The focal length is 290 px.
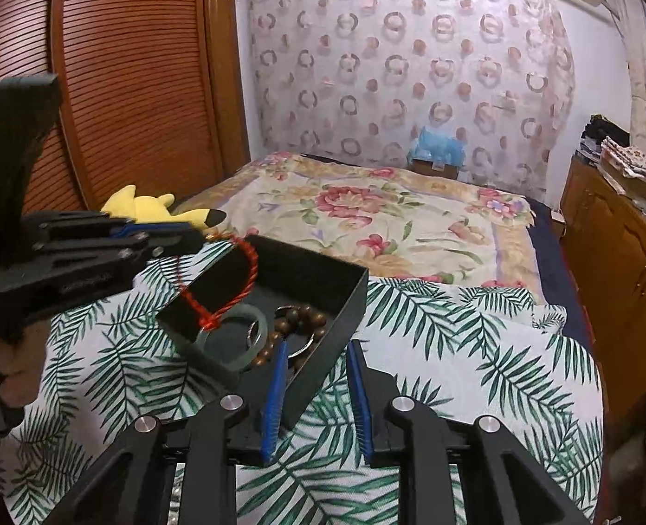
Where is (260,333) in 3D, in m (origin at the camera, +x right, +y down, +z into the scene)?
(-0.052, 0.058, 0.229)

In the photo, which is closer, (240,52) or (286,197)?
(286,197)

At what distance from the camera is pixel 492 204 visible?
1071 millimetres

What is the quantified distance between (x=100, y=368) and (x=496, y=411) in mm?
375

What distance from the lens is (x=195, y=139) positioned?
3.722 feet

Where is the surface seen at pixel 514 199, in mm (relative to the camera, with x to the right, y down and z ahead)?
(887, -304, 1086)

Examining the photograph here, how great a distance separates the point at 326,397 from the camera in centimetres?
20.3

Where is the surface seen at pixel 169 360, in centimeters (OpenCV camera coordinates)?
(-14.5, 9.1, 23.0)

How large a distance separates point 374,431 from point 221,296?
0.224 meters

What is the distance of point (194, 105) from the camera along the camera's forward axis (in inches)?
41.76

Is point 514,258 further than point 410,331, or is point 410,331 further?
point 514,258

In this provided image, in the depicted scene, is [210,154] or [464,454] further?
[210,154]

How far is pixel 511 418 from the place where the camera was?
0.546ft

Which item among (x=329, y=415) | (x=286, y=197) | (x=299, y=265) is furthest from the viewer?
(x=286, y=197)

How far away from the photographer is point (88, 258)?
0.316 ft

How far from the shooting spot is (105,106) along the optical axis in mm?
665

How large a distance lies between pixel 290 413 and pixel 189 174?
49.62 inches

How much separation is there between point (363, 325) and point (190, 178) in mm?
1210

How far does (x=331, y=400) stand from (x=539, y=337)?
0.216 metres

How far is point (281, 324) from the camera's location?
0.245 m

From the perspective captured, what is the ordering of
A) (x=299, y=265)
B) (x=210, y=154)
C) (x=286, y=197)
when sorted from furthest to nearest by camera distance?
(x=210, y=154) > (x=286, y=197) > (x=299, y=265)

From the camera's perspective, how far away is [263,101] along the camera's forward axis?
2.013 m

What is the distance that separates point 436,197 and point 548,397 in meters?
1.053
